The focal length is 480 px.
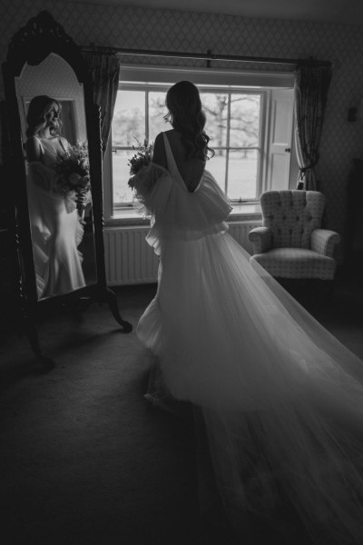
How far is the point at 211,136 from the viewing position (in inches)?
199

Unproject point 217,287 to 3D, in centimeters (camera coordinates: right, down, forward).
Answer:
(20, 8, 264)

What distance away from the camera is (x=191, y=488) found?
205 centimetres

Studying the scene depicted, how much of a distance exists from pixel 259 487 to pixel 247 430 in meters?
0.29

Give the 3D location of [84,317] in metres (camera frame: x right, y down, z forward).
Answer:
(-0.82, 0.38, 4.10)

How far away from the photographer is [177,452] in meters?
2.30

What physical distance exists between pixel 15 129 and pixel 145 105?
7.09 feet

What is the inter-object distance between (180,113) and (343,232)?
3608 millimetres

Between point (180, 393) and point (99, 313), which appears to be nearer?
point (180, 393)

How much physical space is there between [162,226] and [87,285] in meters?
1.10

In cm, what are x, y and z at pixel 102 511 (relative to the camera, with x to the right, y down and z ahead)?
(-32, 95, 193)

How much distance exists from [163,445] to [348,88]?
4.44 metres

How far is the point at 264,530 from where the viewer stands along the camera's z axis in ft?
5.74

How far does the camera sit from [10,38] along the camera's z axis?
4102 millimetres

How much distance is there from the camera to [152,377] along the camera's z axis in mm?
2889

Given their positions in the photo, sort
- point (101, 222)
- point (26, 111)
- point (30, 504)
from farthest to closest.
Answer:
point (101, 222) > point (26, 111) > point (30, 504)

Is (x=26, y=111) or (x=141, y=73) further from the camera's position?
(x=141, y=73)

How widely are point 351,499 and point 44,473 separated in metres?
1.29

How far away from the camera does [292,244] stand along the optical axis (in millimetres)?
4836

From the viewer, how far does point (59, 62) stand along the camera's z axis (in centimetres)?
310

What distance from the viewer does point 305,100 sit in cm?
495

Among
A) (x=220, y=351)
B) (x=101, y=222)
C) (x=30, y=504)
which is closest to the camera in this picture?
(x=30, y=504)

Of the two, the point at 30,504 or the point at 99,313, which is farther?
the point at 99,313
